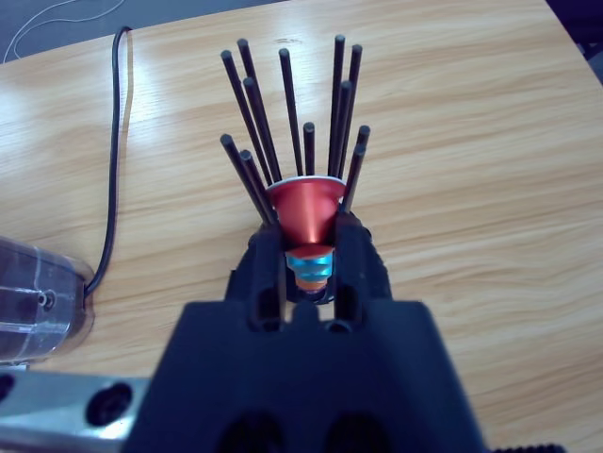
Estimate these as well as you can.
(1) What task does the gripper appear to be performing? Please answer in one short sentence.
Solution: The gripper appears to be picking up or placing a capsule at a holder made of black rods.
(2) Depth estimate for the red capsule at pixel (307, 210), please. Give it in cm.
Solution: 11.6 centimetres
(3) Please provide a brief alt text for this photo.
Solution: Gripper with a red capsule above a wooden table
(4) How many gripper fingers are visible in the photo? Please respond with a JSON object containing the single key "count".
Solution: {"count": 2}
